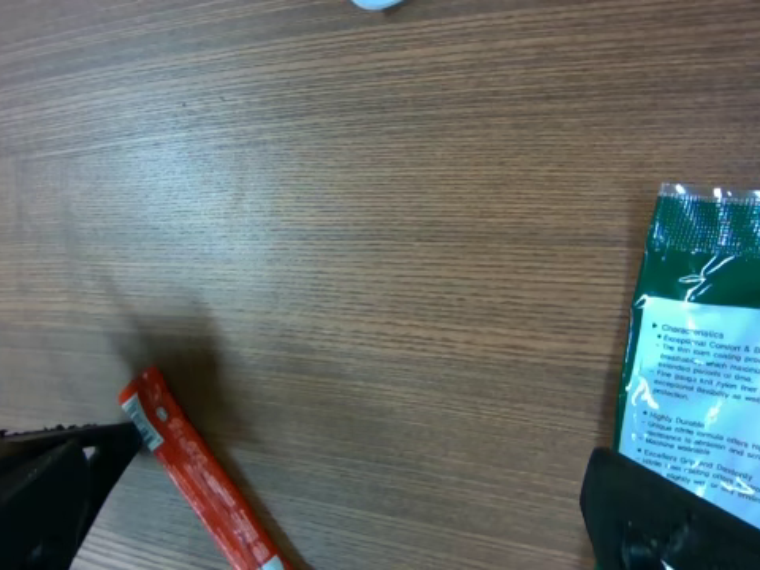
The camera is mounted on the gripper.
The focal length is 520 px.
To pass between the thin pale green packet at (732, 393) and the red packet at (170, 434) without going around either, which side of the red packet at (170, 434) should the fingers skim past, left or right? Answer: Right
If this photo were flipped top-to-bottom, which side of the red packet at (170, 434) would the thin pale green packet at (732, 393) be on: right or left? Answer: Right
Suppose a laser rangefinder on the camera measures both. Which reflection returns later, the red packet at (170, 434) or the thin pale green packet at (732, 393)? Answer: The red packet
